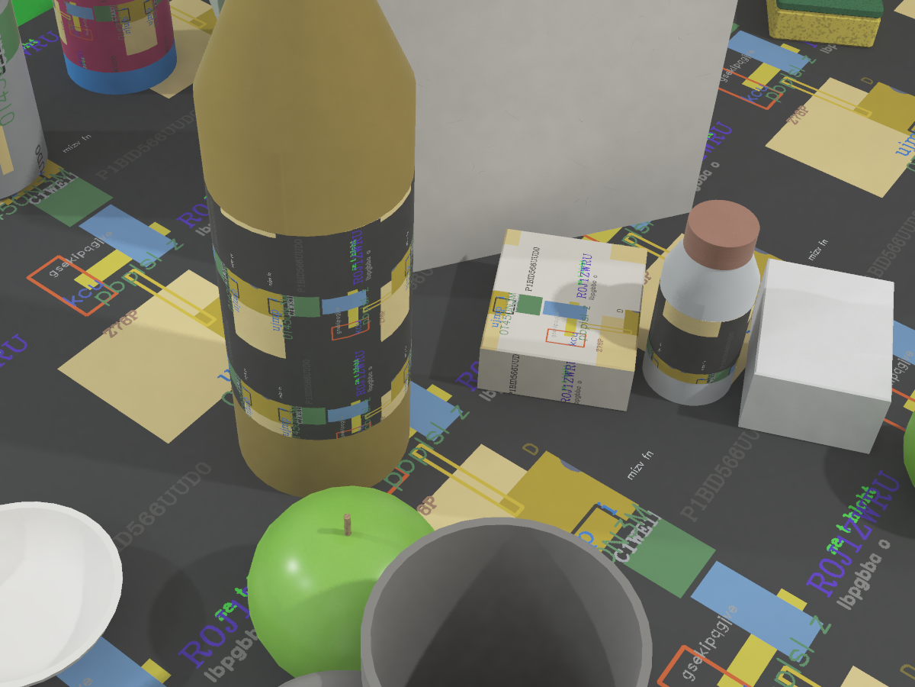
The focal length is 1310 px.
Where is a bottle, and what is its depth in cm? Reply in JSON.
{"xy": [704, 305], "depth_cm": 55.5}
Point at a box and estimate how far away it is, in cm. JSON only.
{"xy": [819, 356], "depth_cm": 57.4}
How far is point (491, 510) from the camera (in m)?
0.556
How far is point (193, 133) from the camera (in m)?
0.725
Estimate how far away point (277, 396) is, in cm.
51.2
